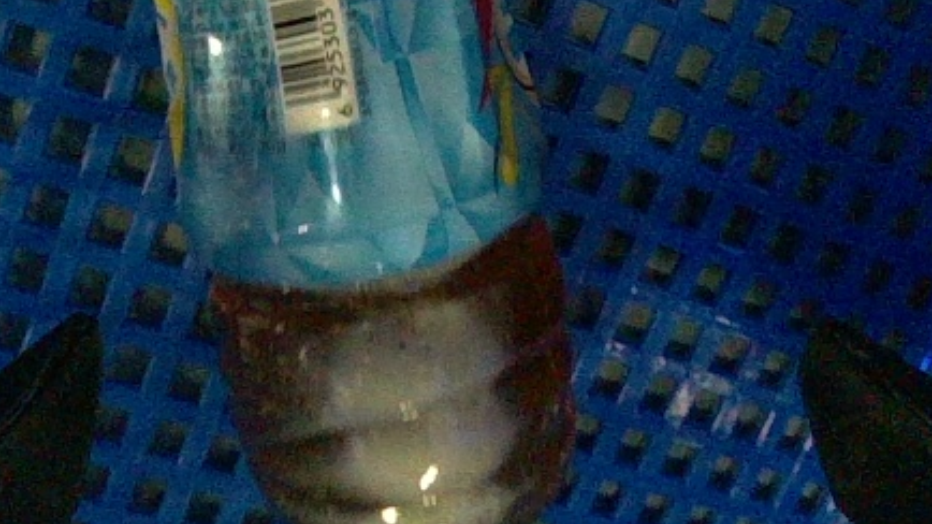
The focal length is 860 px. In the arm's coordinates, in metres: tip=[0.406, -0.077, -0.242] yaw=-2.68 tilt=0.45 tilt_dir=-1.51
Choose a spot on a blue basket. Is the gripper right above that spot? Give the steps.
Blue basket: at (761, 18)
Going straight down, the gripper lands at: (398, 294)
Offset right in the picture ≈ 0.092 m
Offset up in the picture ≈ 0.044 m
Picture right, in the arm's axes = (cos(yaw), sin(yaw)) = (cos(-2.68), sin(-2.68)) = (-0.895, -0.445)
Picture up, in the arm's axes = (-sin(yaw), cos(yaw)) = (0.445, -0.895)
Move = offset right × picture right + offset up × picture up = 0.092 × (-0.895, -0.445) + 0.044 × (0.445, -0.895) = (-0.063, -0.080) m
Goal = tip + move = (0.406, -0.077) + (-0.063, -0.080) = (0.343, -0.157) m
Distance to move = √((-0.063)² + (-0.080)²) = 0.102 m
Lined up (within 0.02 m)? 0.102 ≥ 0.02, so no
